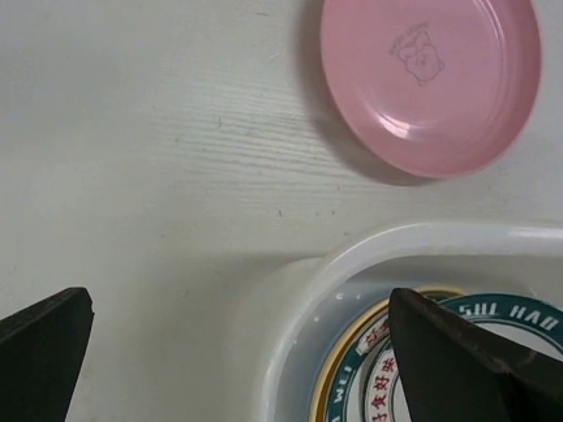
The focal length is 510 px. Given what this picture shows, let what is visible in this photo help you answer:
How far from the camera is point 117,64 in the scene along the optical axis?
1.149ft

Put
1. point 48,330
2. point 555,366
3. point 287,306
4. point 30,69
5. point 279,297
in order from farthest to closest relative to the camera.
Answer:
point 279,297, point 30,69, point 287,306, point 48,330, point 555,366

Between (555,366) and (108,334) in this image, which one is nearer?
(555,366)

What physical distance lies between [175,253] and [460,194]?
24.4 centimetres

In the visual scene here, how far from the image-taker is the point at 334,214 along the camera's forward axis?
39.9cm

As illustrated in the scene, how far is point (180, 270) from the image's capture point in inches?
14.17

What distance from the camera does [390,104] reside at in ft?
1.35

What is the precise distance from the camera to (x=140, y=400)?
1.144ft

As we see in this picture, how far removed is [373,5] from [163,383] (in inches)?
12.82

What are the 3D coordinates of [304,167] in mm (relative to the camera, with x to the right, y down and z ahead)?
(17, -33, 392)

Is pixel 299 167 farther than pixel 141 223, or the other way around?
pixel 299 167

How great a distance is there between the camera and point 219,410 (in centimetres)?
36.6

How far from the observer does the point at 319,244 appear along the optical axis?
395mm

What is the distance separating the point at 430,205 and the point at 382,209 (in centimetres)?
4.5

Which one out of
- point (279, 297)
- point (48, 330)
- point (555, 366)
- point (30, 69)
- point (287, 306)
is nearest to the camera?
point (555, 366)

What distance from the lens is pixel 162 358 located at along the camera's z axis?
1.162ft

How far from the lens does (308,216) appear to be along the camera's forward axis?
1.287 feet

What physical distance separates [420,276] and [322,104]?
0.525 feet

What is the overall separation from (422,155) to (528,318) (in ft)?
0.49

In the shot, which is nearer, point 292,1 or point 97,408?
point 97,408

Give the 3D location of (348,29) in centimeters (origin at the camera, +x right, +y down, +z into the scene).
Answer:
(5.1, -13.8, 39.9)

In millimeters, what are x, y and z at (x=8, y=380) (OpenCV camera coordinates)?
(-53, 33, 95)

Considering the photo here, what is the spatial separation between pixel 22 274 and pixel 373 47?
0.30m
